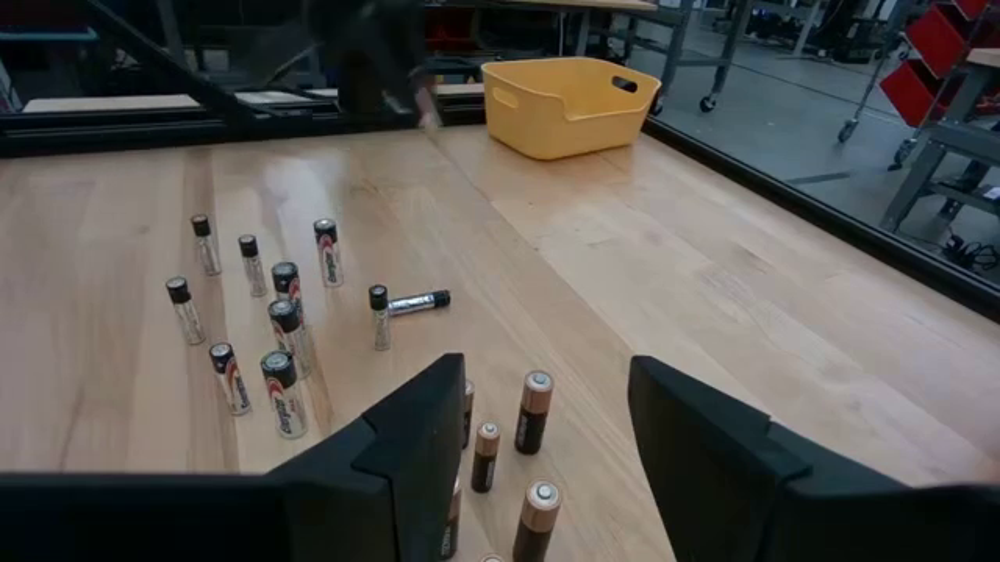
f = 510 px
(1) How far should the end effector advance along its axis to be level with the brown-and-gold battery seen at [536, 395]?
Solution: 106 mm.
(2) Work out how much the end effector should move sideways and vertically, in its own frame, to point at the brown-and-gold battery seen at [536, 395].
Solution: 5 mm right / 75 mm down.
